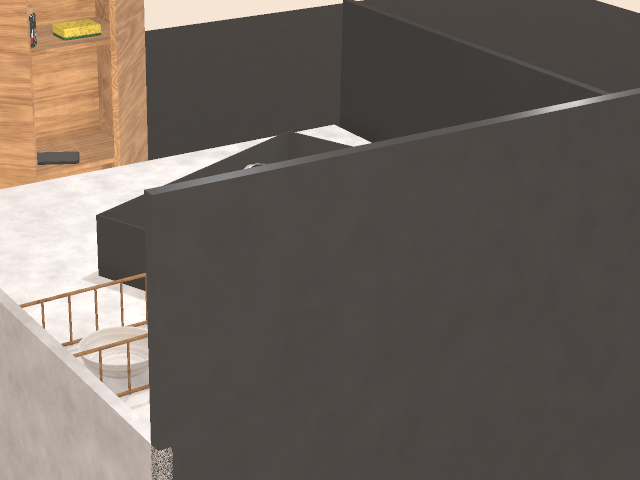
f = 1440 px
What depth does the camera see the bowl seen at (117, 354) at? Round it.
2.3 m

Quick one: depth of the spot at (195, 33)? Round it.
7.4 m

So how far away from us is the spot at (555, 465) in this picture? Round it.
2.3 m

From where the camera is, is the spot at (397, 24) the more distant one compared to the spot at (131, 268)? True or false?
true

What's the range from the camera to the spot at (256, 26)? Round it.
7.6 m

